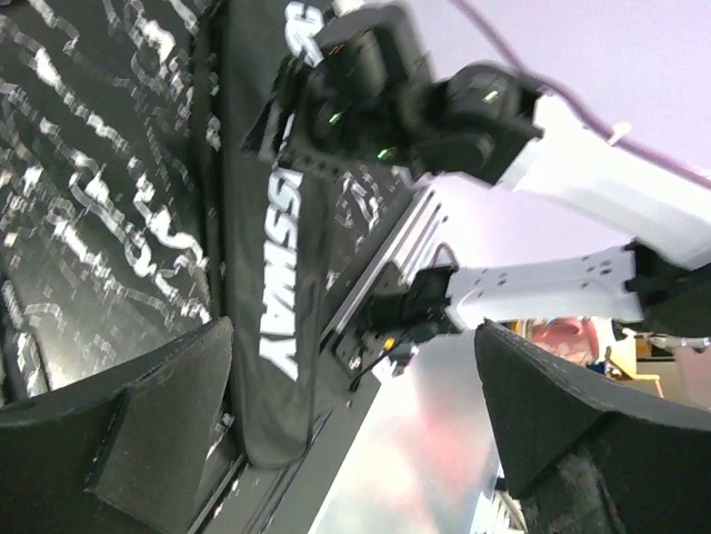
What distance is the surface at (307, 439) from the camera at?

49.9 cm

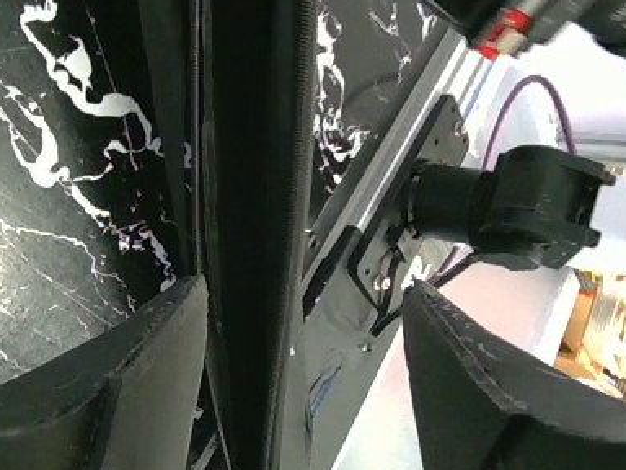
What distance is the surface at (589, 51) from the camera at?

71.7 cm

